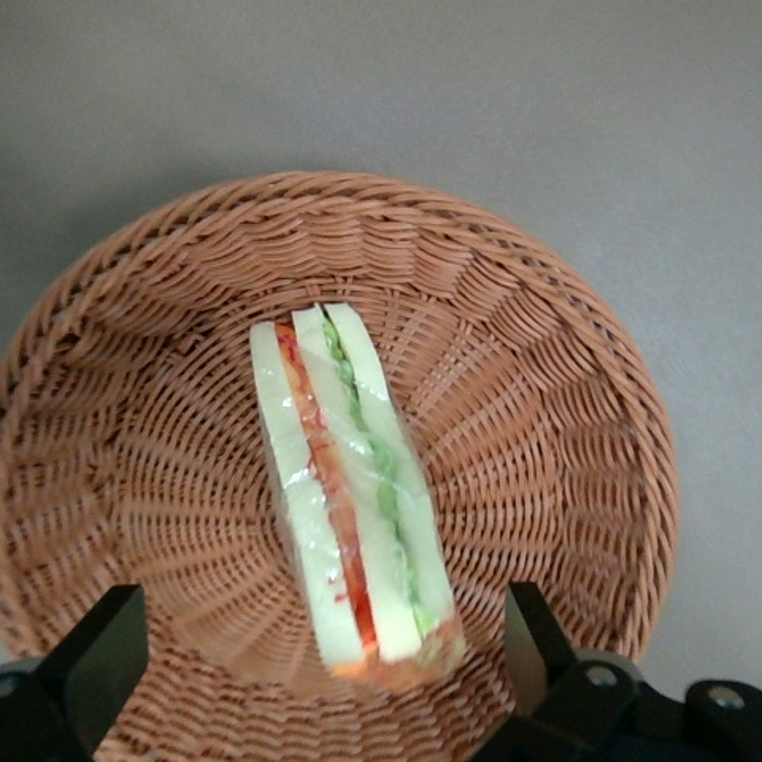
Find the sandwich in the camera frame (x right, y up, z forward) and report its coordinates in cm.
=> [-2.0, -3.2, 22.6]
